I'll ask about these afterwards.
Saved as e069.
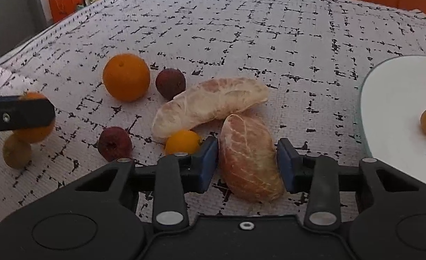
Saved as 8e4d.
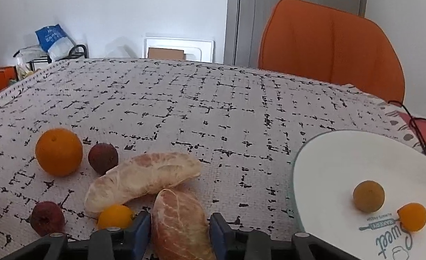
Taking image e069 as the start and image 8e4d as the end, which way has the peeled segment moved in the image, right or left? left
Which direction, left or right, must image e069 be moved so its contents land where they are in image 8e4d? left
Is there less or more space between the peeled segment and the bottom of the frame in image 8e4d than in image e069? less
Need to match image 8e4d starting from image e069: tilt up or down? up
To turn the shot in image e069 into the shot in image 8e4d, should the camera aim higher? yes
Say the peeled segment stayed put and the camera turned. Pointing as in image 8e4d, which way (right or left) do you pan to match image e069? left
